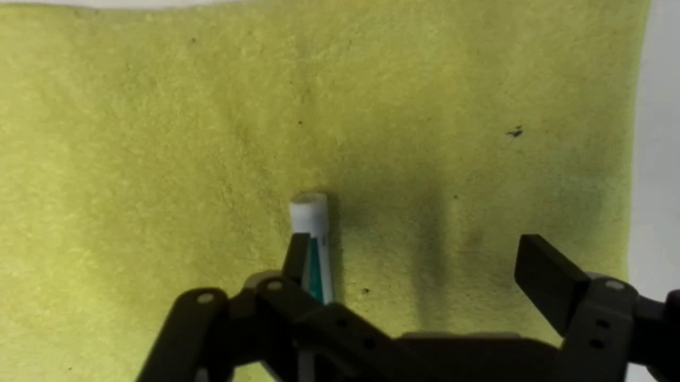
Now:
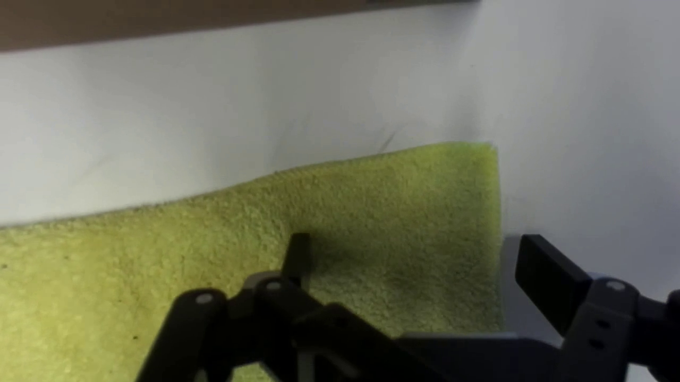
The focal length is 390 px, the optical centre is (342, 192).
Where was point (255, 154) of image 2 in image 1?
out of view
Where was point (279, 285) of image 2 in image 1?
on the gripper
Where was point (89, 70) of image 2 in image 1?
out of view
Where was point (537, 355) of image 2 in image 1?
on the gripper
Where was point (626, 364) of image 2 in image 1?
on the gripper
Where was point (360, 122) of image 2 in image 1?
out of view
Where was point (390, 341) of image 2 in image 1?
on the gripper
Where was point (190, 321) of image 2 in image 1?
on the gripper
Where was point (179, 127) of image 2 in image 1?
out of view
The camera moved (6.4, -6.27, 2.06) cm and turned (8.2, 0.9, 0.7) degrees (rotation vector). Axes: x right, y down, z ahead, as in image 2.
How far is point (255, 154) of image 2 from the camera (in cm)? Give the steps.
In image 1: out of view, so can't triangulate
Estimated depth ≈ 15.7 cm
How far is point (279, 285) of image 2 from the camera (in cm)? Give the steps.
In image 1: it moves with the camera, so can't triangulate
Estimated depth ≈ 11.5 cm
